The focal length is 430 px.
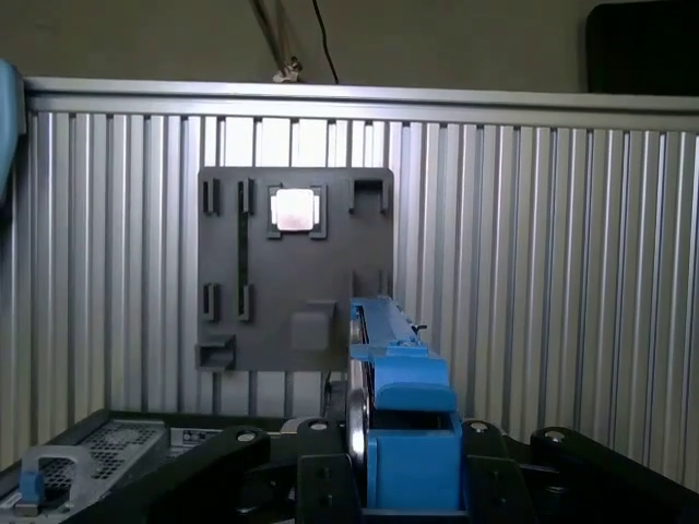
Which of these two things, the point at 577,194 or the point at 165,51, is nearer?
the point at 577,194

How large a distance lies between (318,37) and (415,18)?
0.29 meters

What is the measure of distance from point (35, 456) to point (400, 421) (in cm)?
34.4

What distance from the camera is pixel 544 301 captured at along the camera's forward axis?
465 millimetres

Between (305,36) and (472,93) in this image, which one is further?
(305,36)

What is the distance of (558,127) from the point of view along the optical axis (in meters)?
0.46

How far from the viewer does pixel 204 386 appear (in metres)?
0.46

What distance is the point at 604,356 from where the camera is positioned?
468mm

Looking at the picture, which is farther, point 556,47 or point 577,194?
point 556,47

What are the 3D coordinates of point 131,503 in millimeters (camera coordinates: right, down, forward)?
(-39, 42, 74)

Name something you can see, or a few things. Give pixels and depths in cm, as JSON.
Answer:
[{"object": "flat grey plastic fixture plate", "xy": [294, 261], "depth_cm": 45.4}, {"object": "small square silver chip", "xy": [292, 210], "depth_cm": 43.8}]

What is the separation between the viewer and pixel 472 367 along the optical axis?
0.47 meters

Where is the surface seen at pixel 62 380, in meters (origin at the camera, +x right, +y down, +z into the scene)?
(-0.315, 0.126, 0.461)

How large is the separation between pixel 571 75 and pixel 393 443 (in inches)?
57.67

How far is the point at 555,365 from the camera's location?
1.532 feet

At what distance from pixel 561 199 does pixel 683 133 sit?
153 mm

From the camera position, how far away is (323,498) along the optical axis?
76mm

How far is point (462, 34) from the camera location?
4.132 ft
